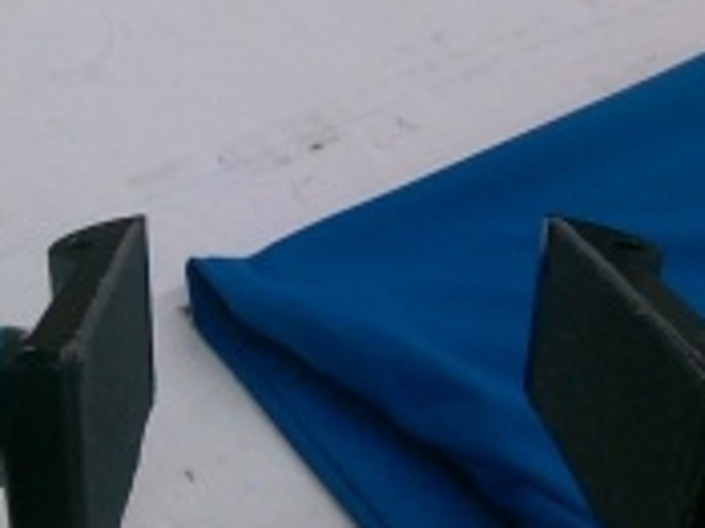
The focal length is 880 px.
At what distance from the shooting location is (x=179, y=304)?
0.693 feet

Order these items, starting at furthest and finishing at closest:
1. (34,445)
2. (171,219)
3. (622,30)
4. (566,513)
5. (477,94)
(622,30), (477,94), (171,219), (566,513), (34,445)

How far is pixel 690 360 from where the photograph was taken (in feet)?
0.270

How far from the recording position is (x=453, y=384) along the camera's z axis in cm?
19.4

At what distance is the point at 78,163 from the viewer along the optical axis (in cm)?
24.0

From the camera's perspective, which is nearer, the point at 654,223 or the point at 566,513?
the point at 566,513

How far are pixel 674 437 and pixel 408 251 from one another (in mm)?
151

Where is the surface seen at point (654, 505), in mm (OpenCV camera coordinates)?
(29, 23, 87)

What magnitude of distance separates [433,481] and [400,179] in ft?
0.335

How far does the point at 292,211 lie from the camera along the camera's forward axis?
24.2cm

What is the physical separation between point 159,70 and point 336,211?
81mm

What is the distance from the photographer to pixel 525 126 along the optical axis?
0.951ft

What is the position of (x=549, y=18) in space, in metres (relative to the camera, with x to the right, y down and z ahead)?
(0.074, -0.094, 0.344)

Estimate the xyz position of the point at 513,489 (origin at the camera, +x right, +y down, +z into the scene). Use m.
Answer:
(0.032, 0.046, 0.181)

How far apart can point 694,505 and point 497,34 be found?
0.269 meters

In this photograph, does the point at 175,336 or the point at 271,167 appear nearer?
the point at 175,336

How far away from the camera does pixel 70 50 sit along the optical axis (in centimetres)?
27.7

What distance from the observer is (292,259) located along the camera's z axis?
0.222 meters

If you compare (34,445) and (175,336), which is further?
(175,336)

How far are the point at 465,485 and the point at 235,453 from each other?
4.9 cm

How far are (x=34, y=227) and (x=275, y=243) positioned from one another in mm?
63

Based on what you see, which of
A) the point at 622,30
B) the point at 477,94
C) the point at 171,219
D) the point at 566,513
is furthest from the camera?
the point at 622,30

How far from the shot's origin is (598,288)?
9.9 centimetres
